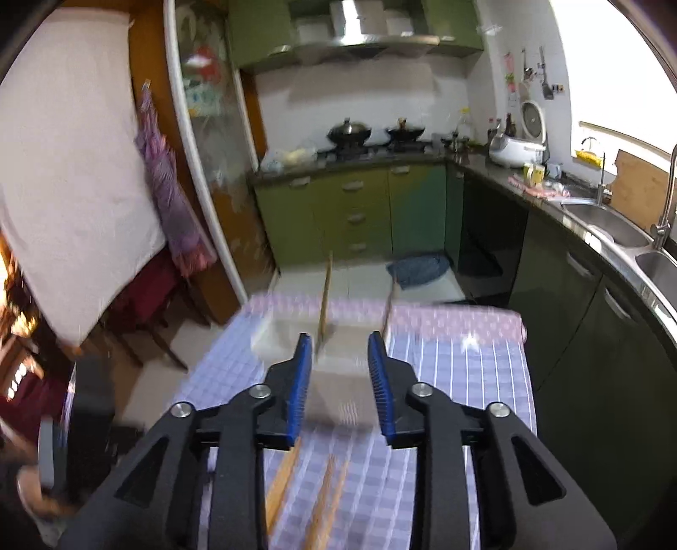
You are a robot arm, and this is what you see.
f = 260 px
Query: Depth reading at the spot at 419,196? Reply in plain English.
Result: I'd estimate 1.61 meters.
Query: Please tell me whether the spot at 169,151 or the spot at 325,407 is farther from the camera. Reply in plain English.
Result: My answer is the spot at 169,151.
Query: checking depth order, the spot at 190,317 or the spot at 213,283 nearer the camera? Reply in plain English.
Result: The spot at 213,283 sits closer.
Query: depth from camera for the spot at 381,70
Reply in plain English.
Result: Around 1.54 meters.
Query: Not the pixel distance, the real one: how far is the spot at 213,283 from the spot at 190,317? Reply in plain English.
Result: I'd say 0.61 meters.
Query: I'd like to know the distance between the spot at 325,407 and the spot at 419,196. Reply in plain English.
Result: Around 1.60 meters, point to point.
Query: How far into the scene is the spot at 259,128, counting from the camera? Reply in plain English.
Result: It's roughly 1.76 meters from the lens.
